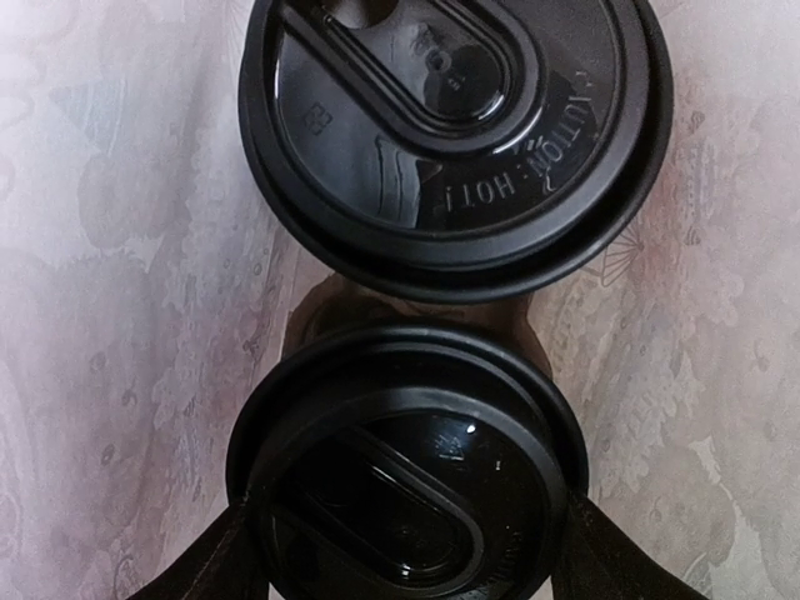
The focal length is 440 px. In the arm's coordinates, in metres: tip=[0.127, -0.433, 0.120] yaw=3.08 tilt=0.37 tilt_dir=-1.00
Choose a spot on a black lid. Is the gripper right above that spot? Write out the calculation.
Black lid: pixel (406, 459)
Where the gripper would land: (406, 519)
Gap right in the image ≈ 0.003 m
Gap up in the image ≈ 0.022 m
Image right, in the arm's axes = (cos(yaw), sin(yaw)) = (cos(3.08), sin(3.08)) = (-0.998, 0.062)
Image up, in the arm's axes = (-sin(yaw), cos(yaw)) = (-0.062, -0.998)
Move = gap right * image right + gap up * image up = 0.003 * (-0.998, 0.062) + 0.022 * (-0.062, -0.998) = (-0.004, -0.022) m
Goal = tip + move = (0.127, -0.433) + (-0.004, -0.022) = (0.123, -0.455) m
Distance to move = sqrt((-0.004)^2 + (-0.022)^2) = 0.022 m
Lined up (within 0.02 m)? 0.022 >= 0.02, so no
